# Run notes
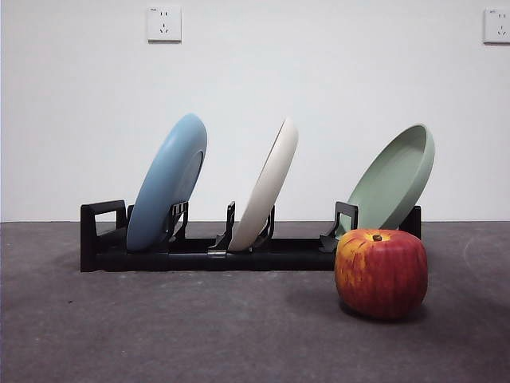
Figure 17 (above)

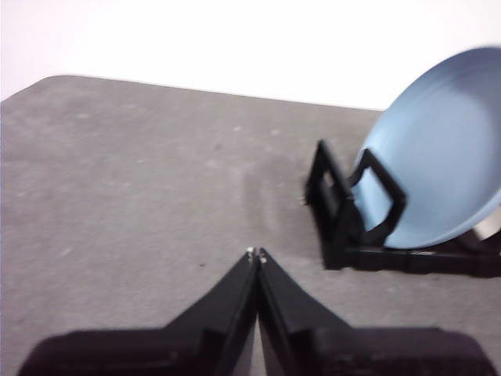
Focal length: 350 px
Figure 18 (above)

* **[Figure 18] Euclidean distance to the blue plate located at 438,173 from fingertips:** 28 centimetres
